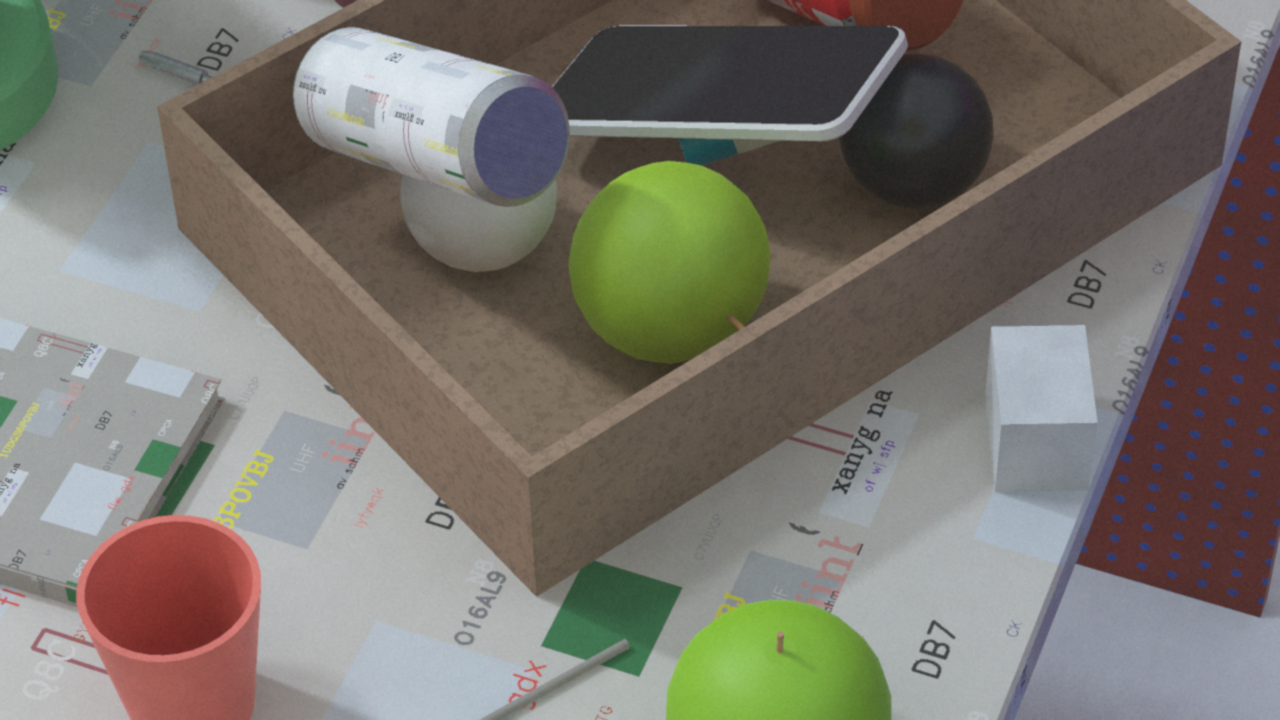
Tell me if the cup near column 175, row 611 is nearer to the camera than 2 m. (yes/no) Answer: Yes.
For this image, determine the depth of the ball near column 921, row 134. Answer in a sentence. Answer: Measured from the camera, the ball near column 921, row 134 is 1.43 m away.
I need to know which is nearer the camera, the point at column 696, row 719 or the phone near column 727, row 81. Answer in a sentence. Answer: Between the point at column 696, row 719 and the phone near column 727, row 81, the one that comes first in depth is the point at column 696, row 719.
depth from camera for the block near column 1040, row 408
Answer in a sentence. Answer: From the look of it, the block near column 1040, row 408 is 1.35 m from the camera.
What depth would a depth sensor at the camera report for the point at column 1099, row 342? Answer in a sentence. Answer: From the look of it, the point at column 1099, row 342 is 1.43 m from the camera.
